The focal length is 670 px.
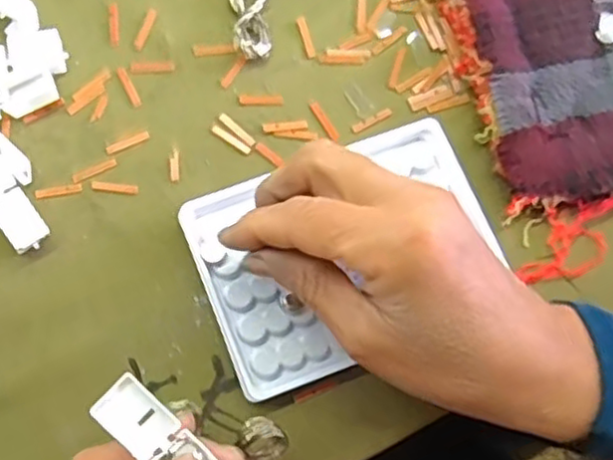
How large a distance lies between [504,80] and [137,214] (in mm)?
186

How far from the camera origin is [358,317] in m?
0.250

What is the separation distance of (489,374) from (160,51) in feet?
0.707

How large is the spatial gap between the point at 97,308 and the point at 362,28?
0.194m

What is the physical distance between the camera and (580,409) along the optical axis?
257 mm

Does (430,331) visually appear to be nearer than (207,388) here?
Yes

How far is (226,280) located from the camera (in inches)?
11.84

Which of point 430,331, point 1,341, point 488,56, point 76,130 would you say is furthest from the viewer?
point 488,56

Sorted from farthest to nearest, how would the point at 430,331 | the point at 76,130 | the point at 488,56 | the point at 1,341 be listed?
the point at 488,56, the point at 76,130, the point at 1,341, the point at 430,331

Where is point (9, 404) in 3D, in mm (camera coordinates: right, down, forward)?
(-132, 77, 276)

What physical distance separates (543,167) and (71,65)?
0.753ft

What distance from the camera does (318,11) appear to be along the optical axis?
35.9 cm

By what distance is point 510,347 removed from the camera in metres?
0.244

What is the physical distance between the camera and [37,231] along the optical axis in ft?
0.950

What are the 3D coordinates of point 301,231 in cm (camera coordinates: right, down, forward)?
(-0.4, 0.1, 24.3)

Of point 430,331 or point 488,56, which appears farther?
point 488,56

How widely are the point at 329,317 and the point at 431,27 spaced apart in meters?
0.181

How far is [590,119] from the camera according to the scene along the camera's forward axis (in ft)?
1.147

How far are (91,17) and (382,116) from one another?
0.507ft

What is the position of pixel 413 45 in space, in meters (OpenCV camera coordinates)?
(0.050, -0.092, 0.361)

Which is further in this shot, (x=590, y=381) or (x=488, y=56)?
(x=488, y=56)

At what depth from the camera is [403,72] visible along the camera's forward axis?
35.8 centimetres

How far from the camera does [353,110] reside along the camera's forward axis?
34.7 centimetres
